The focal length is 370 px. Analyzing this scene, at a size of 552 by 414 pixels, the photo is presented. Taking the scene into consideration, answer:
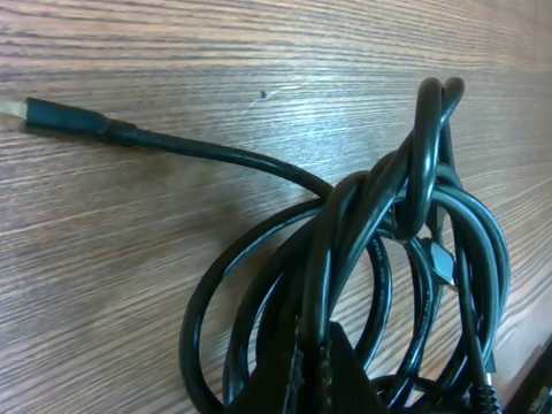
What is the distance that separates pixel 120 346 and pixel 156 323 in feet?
0.047

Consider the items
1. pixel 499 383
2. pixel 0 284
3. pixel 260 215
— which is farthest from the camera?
pixel 499 383

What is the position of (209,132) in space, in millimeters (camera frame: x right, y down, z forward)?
(-26, -30, 155)

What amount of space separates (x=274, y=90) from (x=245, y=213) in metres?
0.058

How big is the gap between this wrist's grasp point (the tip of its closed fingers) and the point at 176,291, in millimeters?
73

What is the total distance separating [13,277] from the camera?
12.1 cm

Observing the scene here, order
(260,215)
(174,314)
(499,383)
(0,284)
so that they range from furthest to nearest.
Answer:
(499,383)
(260,215)
(174,314)
(0,284)

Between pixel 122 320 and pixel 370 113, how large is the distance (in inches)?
6.37

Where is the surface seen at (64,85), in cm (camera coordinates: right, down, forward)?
(-6.7, -3.9, 12.5)

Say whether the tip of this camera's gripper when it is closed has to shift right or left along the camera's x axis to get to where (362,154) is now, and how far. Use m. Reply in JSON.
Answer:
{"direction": "right", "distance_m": 0.041}

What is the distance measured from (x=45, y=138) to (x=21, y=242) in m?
0.033

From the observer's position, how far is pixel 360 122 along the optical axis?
0.207 metres

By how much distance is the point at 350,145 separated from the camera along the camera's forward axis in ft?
0.665

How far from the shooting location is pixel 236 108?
16.1cm

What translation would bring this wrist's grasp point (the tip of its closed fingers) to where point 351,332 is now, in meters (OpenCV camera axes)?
(0.035, 0.040, 0.120)

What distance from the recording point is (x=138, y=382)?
14.5 cm

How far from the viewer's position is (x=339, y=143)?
198mm

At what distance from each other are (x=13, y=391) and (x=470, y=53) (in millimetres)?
329

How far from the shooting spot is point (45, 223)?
4.90 inches

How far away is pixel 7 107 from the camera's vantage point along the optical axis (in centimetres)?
11.7

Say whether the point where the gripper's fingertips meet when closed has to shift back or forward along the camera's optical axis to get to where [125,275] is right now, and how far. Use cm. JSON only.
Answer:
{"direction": "forward", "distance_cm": 4.5}

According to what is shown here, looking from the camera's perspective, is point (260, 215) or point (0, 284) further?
point (260, 215)

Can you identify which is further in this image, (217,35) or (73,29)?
(217,35)

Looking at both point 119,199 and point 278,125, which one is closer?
point 119,199

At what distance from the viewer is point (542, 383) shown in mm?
395

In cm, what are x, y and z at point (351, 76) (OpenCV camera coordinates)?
(4.1, -7.1, 20.0)

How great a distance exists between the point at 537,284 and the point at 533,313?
0.034 m
